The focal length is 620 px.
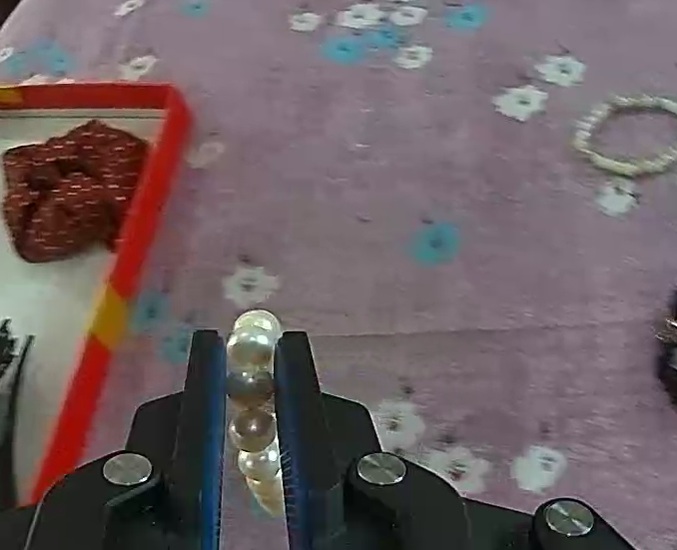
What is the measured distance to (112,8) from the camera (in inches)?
16.48

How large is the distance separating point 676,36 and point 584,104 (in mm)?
87

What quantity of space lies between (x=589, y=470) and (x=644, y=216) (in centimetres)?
12.0

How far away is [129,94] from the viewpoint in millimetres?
335

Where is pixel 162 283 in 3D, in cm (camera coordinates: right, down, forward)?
(-8.9, 0.6, 30.2)

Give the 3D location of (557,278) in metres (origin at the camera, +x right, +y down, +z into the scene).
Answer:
(0.099, 0.004, 0.264)

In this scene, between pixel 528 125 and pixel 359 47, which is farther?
pixel 359 47

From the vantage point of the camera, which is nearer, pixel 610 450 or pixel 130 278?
pixel 610 450

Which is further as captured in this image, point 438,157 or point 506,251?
point 438,157

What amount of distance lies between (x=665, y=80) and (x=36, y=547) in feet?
1.15

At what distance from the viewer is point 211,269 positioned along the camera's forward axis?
30.0cm

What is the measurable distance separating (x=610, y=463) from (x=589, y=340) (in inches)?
2.12

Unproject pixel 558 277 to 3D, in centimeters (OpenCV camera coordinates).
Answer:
(9.9, 0.4, 26.4)

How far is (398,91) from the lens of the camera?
32.8 centimetres

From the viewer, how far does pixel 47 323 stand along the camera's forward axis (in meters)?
0.29

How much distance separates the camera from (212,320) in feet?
0.94

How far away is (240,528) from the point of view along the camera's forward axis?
24.2 cm

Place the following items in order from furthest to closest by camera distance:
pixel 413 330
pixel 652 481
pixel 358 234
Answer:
pixel 358 234 > pixel 413 330 > pixel 652 481

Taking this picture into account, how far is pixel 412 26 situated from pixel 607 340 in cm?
21.6

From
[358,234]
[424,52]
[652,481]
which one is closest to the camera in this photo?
[652,481]

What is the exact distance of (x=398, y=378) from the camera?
0.26m

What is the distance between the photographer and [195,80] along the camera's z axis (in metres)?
0.36
